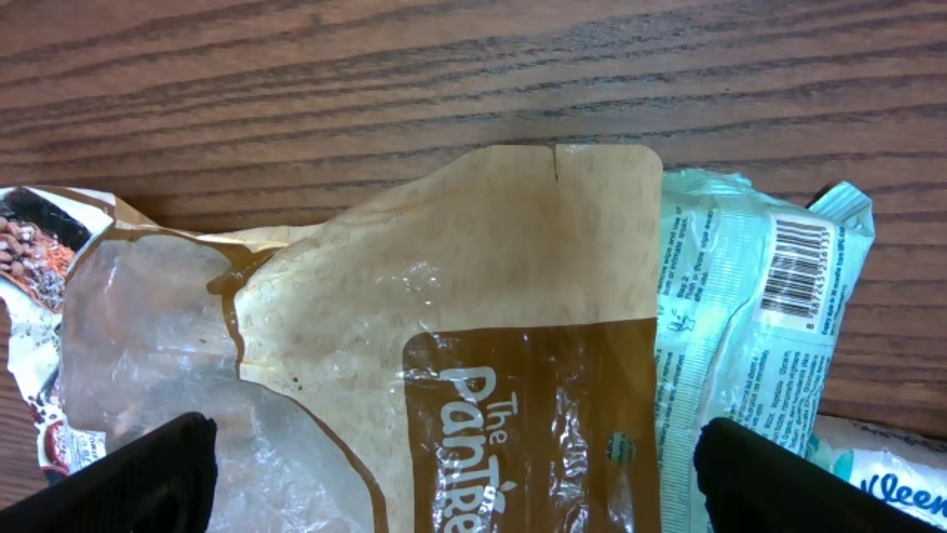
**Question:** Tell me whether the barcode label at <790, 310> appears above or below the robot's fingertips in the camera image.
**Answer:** Above

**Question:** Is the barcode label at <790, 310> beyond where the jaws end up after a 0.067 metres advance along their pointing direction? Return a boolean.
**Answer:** False

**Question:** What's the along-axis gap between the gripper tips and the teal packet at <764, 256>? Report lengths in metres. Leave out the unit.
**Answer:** 0.039

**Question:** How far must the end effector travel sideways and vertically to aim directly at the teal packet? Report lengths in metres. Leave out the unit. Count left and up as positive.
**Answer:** [-0.075, +0.023]

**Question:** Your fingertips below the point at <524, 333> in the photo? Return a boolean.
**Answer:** True

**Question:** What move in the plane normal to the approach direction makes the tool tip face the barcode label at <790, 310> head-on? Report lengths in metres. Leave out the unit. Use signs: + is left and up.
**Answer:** [-0.082, +0.010]

